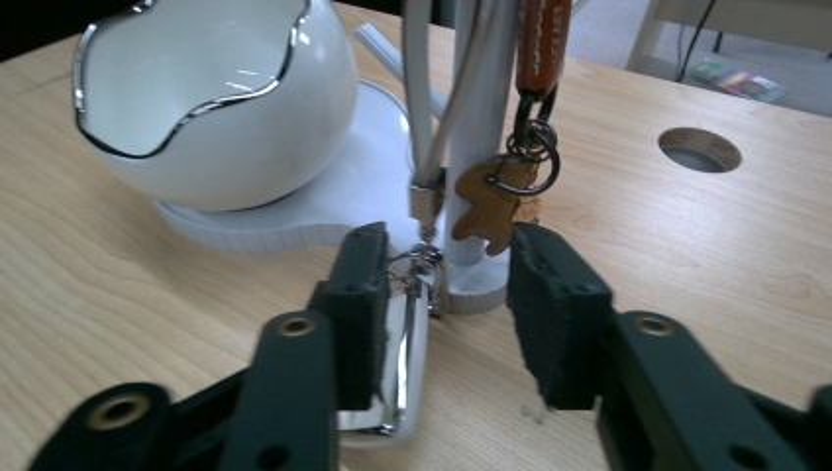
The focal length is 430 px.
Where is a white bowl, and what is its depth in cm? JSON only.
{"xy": [218, 81], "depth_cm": 25.7}
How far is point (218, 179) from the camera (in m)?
0.181
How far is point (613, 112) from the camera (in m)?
0.309
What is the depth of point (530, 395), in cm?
17.3
